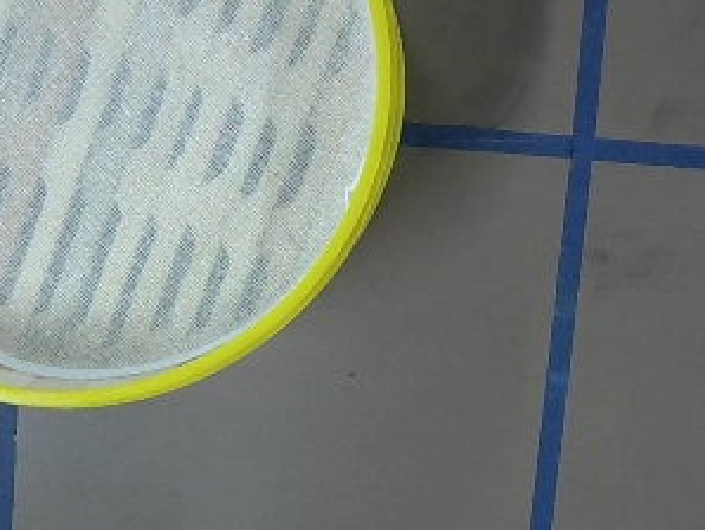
Q1. Quick one: depth of the surface at [211, 145]?
A: 61 centimeters B: 39 centimeters
A1. B

Q2. Distance of the surface at [154, 379] relative to the surface at [658, 143]?
A: 112 centimeters B: 245 centimeters C: 23 centimeters D: 51 centimeters
A2. C

Q3. From this vantage point, how far off is the surface at [658, 143]?
A: 74 centimeters B: 47 centimeters
A3. B

Q4. how far is the surface at [211, 145] from the surface at [365, 190] in real life
A: 4 centimeters B: 6 centimeters
A4. B

Q5. Please identify which of the surface at [630, 147] and the surface at [154, 379] is nearest the camera.
A: the surface at [630, 147] B: the surface at [154, 379]
A5. B

